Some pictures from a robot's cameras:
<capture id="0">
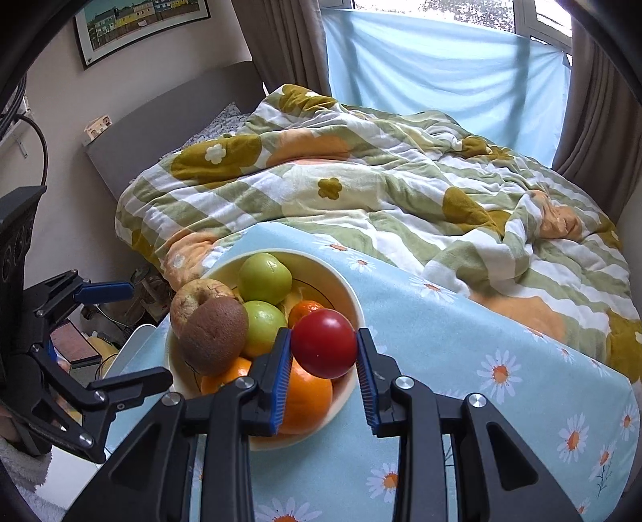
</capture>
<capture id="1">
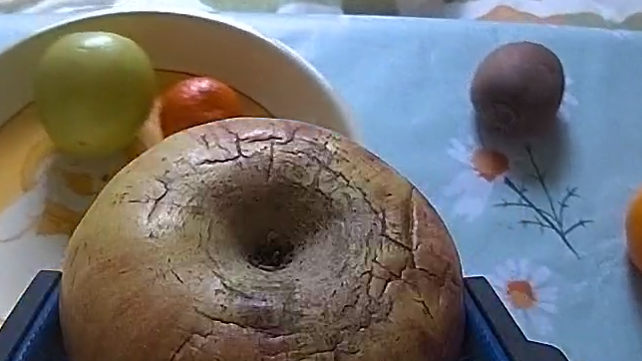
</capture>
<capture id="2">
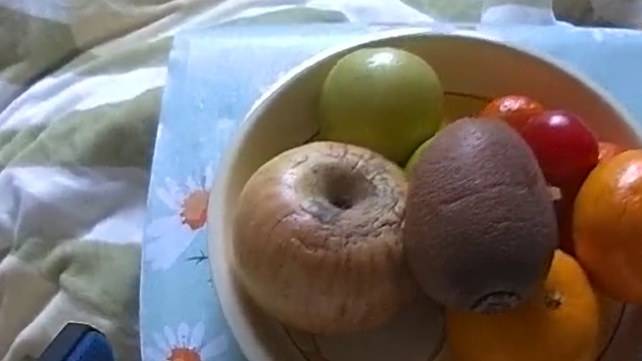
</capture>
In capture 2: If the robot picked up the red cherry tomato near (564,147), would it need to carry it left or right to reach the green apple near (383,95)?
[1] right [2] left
2

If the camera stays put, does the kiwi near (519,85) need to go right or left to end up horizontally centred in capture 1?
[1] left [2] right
1

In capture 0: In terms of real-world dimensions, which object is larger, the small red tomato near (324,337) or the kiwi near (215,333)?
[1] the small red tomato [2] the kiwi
2

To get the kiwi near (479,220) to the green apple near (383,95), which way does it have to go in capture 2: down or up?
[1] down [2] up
2

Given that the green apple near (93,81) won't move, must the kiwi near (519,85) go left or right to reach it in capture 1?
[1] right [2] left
2

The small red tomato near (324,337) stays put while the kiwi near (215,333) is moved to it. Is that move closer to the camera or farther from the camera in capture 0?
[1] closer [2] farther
1

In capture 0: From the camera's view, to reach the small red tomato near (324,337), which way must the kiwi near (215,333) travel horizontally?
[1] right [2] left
1

